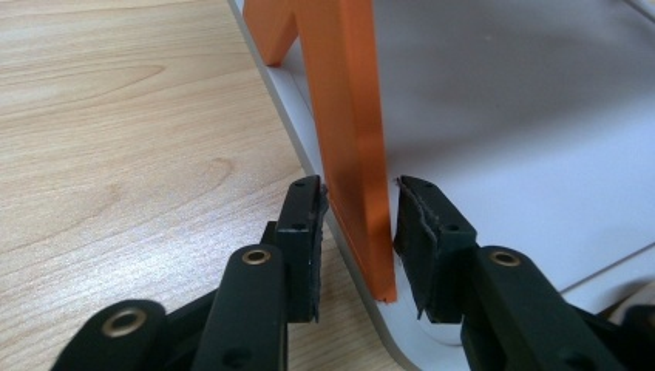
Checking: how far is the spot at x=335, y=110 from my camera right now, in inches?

3.0in.

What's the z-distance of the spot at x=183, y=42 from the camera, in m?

0.169m.

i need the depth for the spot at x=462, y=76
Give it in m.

0.163m.

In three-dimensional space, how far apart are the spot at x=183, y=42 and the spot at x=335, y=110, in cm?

13.2cm.

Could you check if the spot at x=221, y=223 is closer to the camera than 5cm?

No.

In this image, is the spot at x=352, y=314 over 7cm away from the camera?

Yes.

